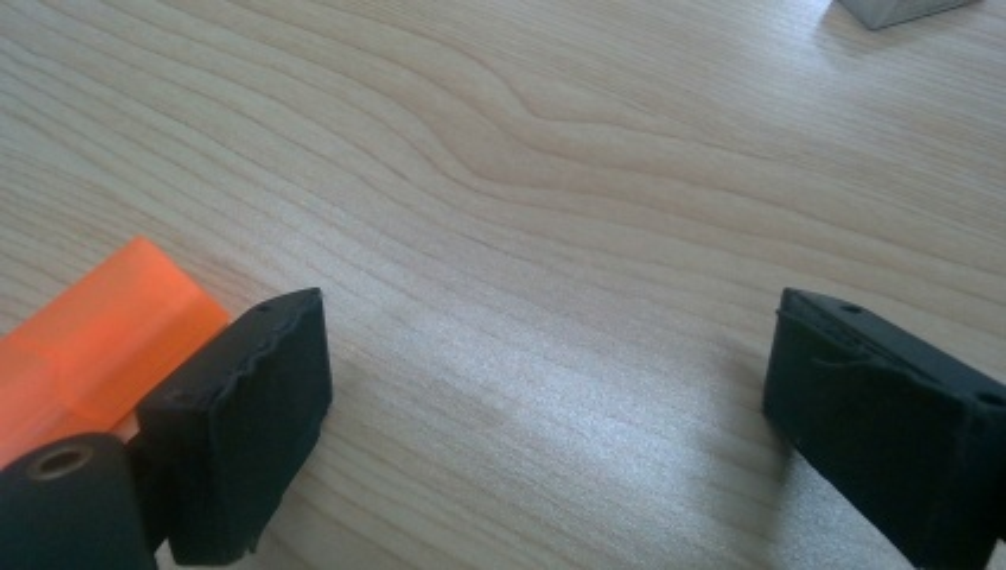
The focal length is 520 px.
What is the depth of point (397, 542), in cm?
8.8
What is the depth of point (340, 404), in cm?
10.0
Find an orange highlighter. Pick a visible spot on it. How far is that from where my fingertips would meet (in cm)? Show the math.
Where the fingertips would meet: at (542, 324), depth ≈ 11.2 cm
Orange highlighter: at (100, 340), depth ≈ 8.9 cm
Ahead = object depth − fingertip depth = 8.9 − 11.2 = -2.3 cm
Right of the fingertips ≈ -7.9 cm
Down from the fingertips ≈ 0.1 cm
Distance = √(ahead² + right² + down²) = √((-2.3)² + (-7.9)² + 0.1²) = 8.2 cm
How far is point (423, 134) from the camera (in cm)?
13.2
